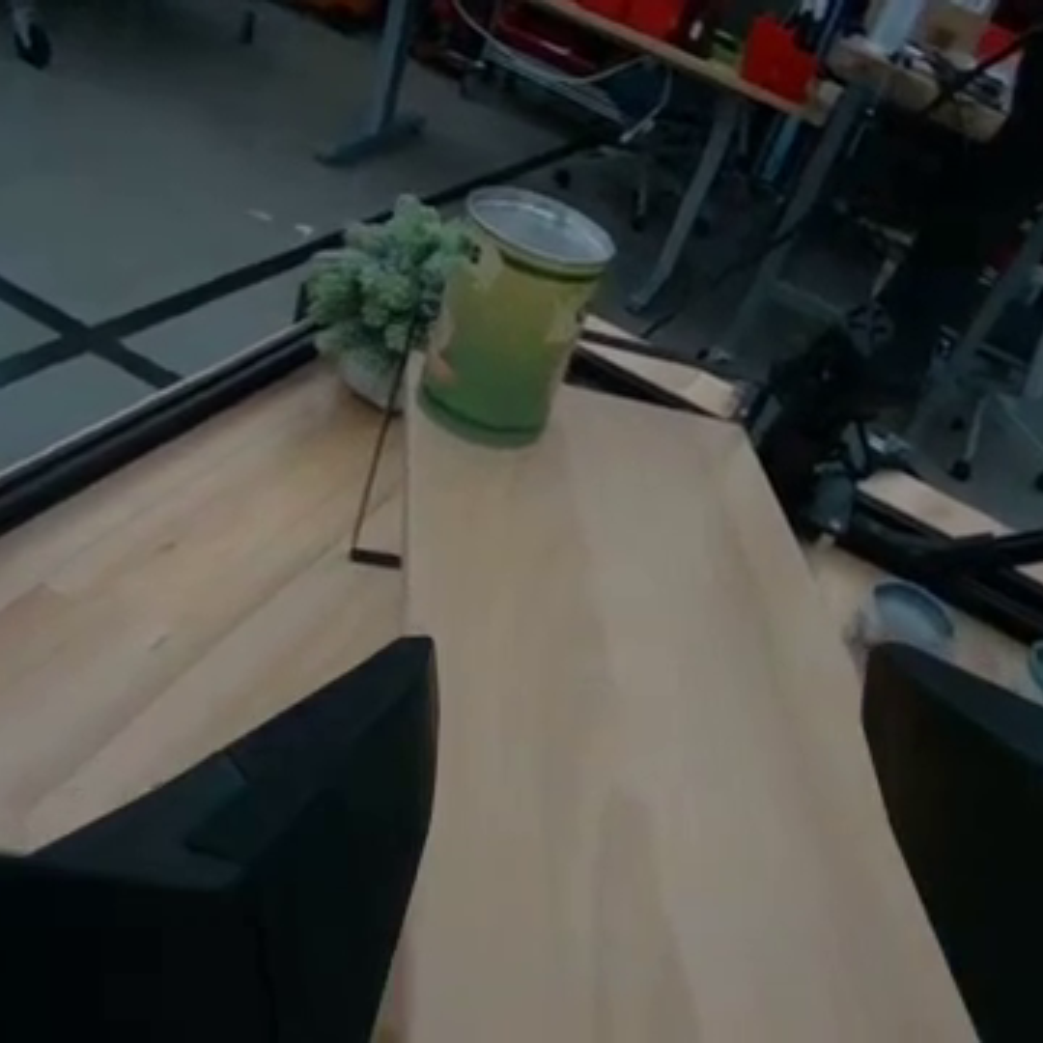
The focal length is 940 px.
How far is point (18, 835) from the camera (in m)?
0.384
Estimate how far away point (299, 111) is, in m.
3.833
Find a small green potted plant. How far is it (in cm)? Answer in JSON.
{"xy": [378, 288], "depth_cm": 61.8}
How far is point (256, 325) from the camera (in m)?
2.484
